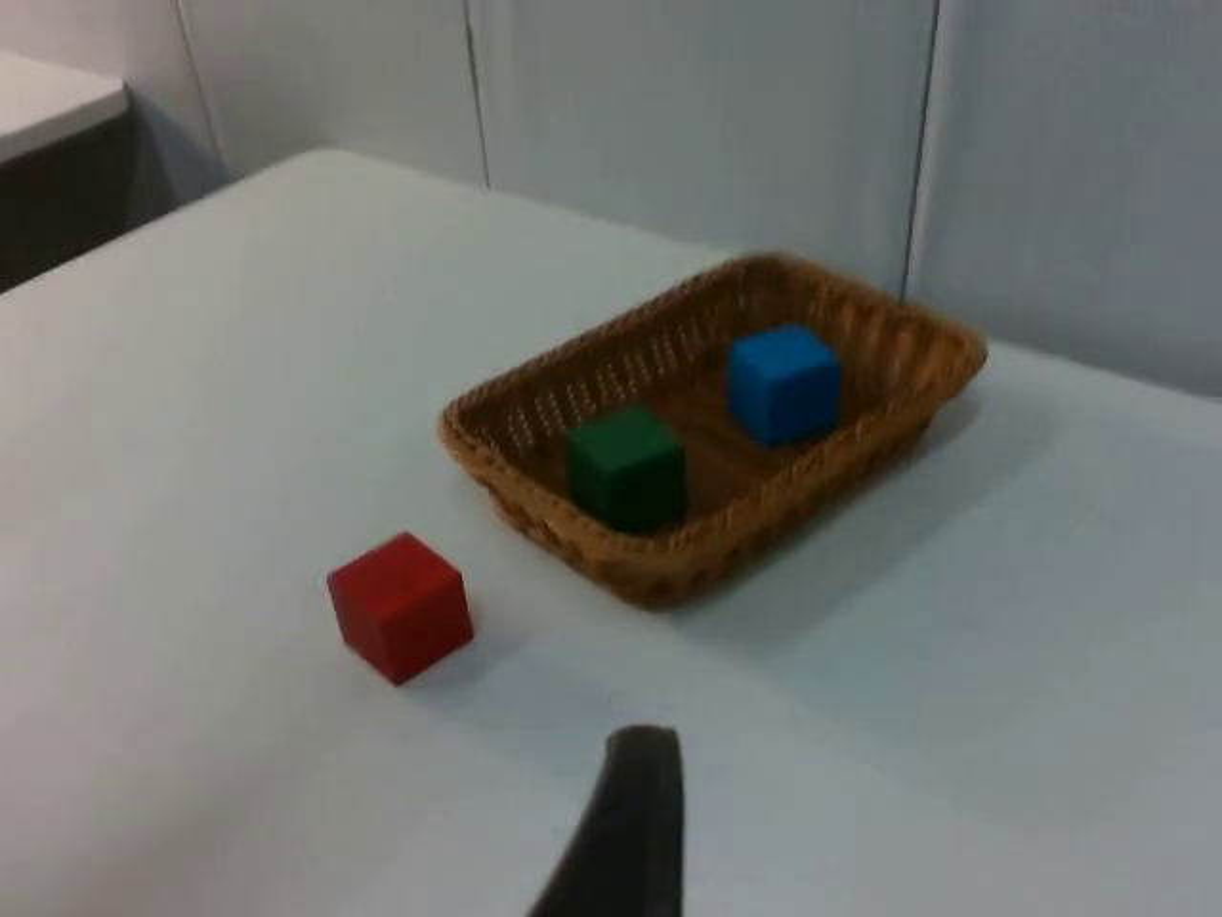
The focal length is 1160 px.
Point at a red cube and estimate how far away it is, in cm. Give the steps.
Location: (398, 604)
Opposite edges: (370, 550), (434, 663)
Span in the image = sqrt((434 - 370)**2 + (663 - 550)**2) = 130 px
Physical span ~ 6.6 cm
Distance from the camera = focal length * physical span / span in the image = 1160 * 6.6 / 130 = 58.9 cm
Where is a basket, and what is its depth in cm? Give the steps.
Location: (512, 436)
Opposite edges: (516, 528), (934, 314)
Span in the image = sqrt((934 - 516)**2 + (528 - 314)**2) = 470 px
Physical span ~ 28.6 cm
Distance from the camera = focal length * physical span / span in the image = 1160 * 28.6 / 470 = 70.6 cm
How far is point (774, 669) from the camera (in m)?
0.575
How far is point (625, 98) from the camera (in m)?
0.907
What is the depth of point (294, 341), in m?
0.859
